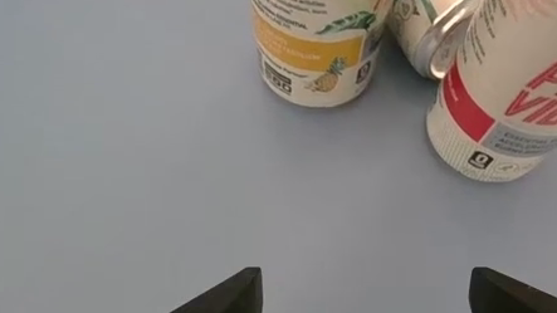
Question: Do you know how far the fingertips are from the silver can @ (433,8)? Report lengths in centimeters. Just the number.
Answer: 12.4

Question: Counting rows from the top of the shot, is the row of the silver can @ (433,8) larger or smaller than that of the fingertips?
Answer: smaller

